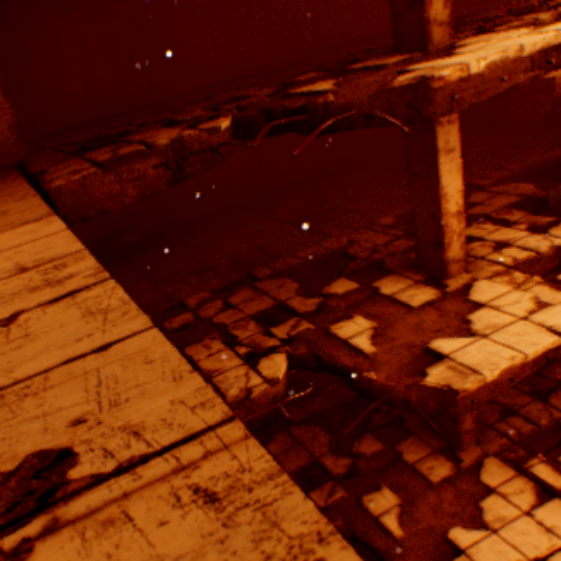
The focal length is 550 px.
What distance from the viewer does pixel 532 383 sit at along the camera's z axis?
1061 cm

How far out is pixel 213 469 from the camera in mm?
927

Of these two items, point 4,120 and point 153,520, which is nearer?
point 153,520

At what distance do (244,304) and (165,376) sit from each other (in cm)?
744

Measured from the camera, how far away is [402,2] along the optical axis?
703cm

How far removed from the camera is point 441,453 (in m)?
9.40

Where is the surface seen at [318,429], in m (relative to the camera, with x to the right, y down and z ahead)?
(0.64, 2.84, 10.36)

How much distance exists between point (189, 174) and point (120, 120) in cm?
558

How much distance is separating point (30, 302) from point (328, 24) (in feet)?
47.7

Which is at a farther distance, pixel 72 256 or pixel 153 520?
pixel 72 256

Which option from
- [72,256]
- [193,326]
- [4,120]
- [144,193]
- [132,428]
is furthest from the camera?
[193,326]

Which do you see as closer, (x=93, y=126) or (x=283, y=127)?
(x=283, y=127)

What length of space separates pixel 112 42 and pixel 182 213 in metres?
4.21

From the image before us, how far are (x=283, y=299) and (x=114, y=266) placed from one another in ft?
17.4

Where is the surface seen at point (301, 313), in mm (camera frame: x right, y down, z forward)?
(236, 497, 8042)

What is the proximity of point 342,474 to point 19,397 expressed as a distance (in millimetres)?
8695

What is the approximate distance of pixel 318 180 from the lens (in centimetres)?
1512

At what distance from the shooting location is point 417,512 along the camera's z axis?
834 centimetres

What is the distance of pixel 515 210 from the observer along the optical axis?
10.3m

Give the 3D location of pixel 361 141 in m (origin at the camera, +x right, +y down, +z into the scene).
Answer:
(2.09, -3.81, 16.14)

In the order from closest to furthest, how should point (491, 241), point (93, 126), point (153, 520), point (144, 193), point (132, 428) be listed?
point (153, 520) → point (132, 428) → point (144, 193) → point (491, 241) → point (93, 126)

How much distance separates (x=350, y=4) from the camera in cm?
1495

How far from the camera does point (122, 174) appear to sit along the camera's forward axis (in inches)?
191
